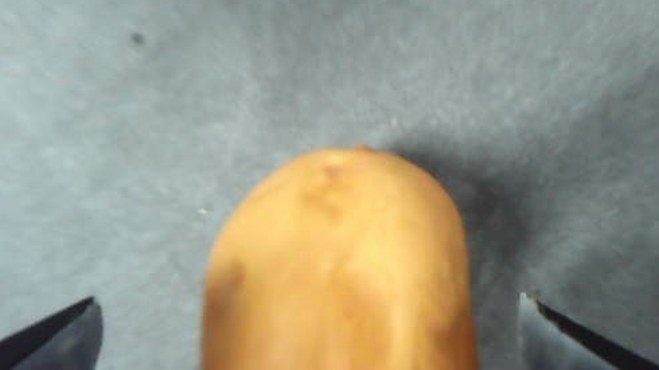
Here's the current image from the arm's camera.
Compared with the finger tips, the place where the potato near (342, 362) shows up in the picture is lower.
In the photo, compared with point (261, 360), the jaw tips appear higher.
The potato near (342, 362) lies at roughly 0.107 m from the camera.
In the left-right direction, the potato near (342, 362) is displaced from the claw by 0.004 m to the right.
